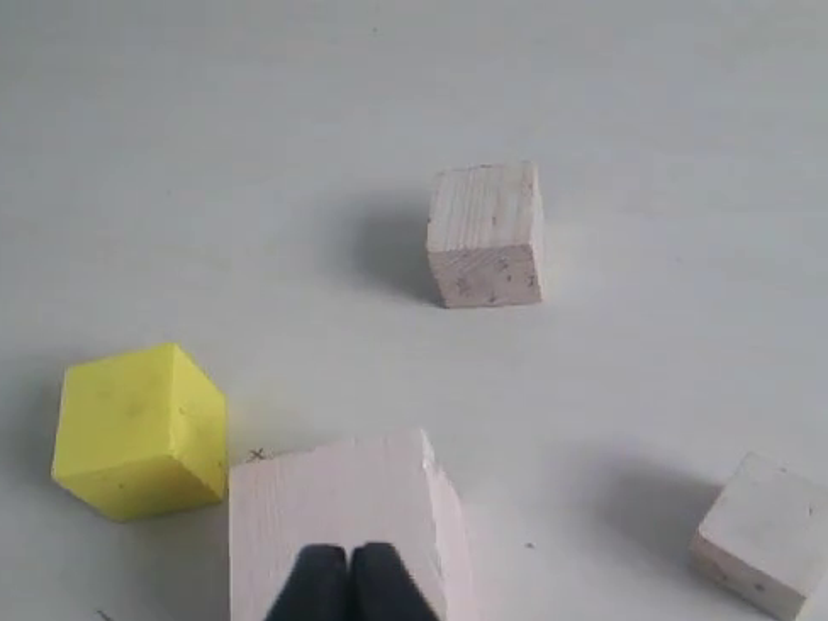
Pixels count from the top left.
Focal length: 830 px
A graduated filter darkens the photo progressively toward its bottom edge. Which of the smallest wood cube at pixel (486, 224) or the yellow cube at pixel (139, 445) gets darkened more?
the yellow cube
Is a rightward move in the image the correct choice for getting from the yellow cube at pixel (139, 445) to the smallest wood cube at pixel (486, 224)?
yes
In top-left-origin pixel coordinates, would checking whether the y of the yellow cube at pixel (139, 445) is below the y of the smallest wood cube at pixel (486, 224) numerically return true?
no
